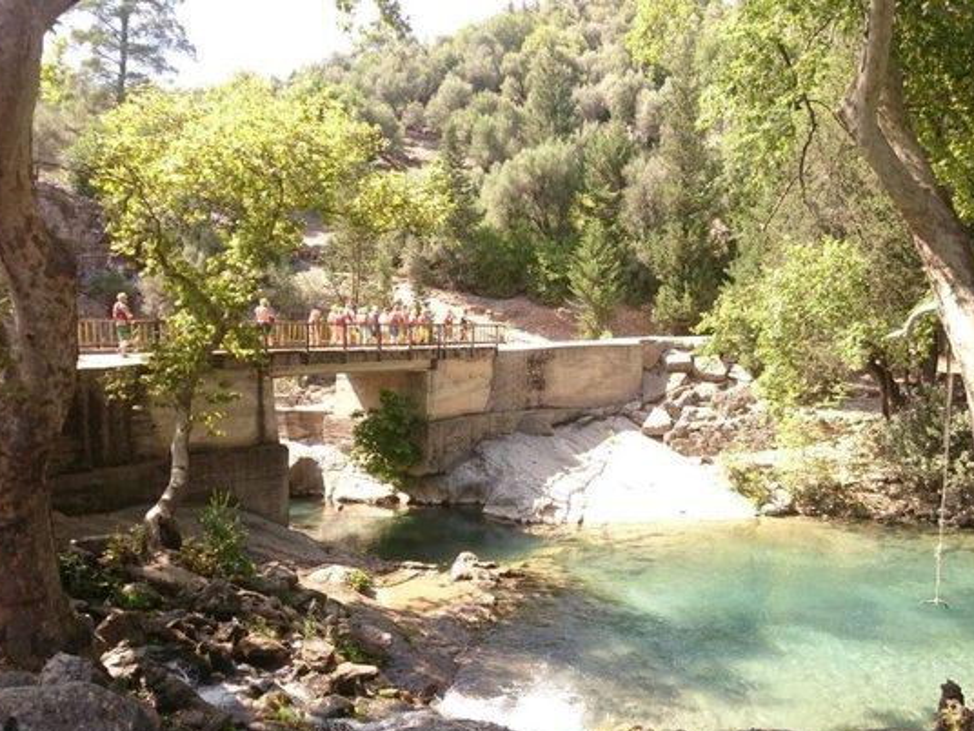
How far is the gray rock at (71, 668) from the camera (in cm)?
532.8
